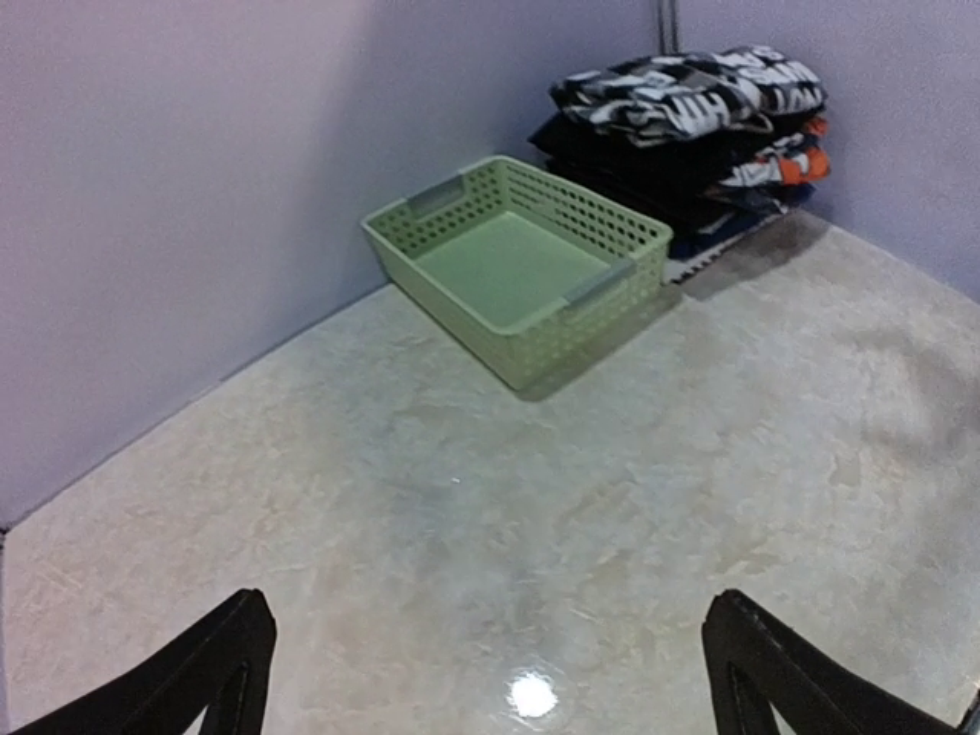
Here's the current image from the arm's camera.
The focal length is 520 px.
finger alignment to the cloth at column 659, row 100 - right 15.1 cm, up 12.4 cm
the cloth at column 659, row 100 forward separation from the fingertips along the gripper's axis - 40.2 cm
